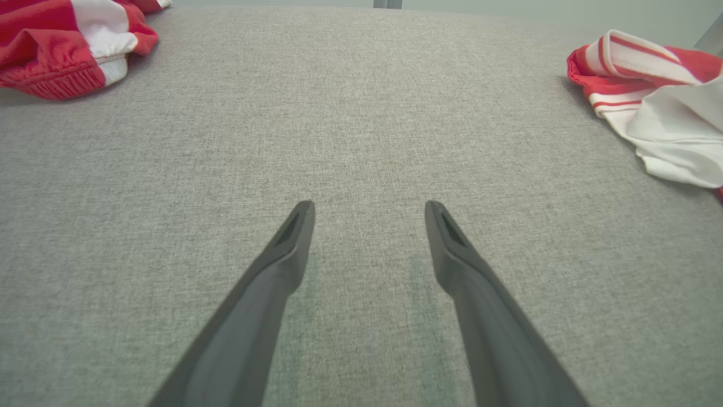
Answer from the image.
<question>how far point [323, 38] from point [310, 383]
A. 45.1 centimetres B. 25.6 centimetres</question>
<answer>B. 25.6 centimetres</answer>
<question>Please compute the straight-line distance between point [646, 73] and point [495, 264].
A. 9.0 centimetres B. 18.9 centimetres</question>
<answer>B. 18.9 centimetres</answer>
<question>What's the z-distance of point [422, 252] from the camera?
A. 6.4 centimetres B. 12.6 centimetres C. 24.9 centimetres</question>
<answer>B. 12.6 centimetres</answer>
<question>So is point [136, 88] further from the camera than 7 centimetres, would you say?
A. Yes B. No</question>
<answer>A. Yes</answer>
